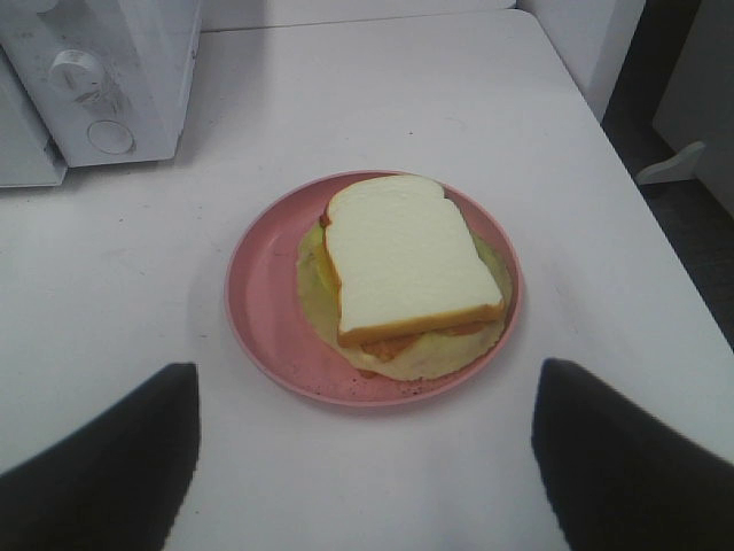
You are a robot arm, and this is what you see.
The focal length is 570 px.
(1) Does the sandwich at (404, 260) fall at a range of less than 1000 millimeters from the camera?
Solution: Yes.
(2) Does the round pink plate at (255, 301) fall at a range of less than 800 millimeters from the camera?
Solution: Yes.
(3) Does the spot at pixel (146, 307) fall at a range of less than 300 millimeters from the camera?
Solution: No.
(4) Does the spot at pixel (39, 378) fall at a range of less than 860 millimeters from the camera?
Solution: Yes.
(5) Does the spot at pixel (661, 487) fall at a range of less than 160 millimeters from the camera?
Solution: Yes.
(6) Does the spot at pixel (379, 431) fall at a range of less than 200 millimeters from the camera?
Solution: No.
